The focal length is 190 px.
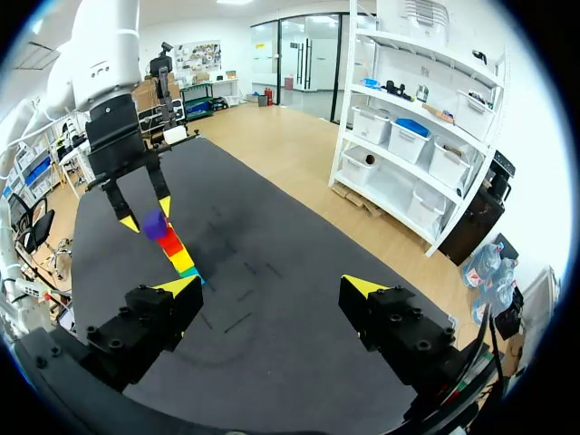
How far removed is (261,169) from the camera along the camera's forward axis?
1.906 meters

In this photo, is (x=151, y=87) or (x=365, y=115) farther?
(x=151, y=87)

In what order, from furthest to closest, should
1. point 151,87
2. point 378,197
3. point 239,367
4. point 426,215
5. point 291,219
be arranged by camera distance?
point 151,87 → point 378,197 → point 426,215 → point 291,219 → point 239,367

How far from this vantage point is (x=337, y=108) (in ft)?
9.389

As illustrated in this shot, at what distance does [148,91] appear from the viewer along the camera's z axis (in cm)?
188.8

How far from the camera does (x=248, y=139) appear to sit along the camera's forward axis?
242.9 centimetres

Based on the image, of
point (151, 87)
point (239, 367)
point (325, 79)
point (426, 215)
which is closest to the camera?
point (239, 367)

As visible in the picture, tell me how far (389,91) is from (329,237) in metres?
1.309

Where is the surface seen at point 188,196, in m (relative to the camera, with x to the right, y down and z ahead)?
(-0.261, -0.043, 0.514)

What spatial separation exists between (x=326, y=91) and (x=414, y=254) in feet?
9.676

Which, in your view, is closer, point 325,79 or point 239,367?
point 239,367

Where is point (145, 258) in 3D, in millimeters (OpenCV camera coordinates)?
(-306, 110, 358)

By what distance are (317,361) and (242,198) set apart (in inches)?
16.71

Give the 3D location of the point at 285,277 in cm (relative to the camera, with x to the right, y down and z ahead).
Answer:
(1.3, 12.7, 34.9)

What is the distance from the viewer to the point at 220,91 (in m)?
3.353

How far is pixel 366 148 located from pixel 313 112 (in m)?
2.451

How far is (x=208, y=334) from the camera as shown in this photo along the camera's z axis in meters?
0.260

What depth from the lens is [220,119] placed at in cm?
307.0

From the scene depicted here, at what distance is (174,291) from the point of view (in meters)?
0.080

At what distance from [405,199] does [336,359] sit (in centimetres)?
154.4

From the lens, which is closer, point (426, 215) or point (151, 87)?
point (426, 215)

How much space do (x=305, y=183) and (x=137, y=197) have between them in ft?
4.787

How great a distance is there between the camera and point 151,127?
2248 millimetres
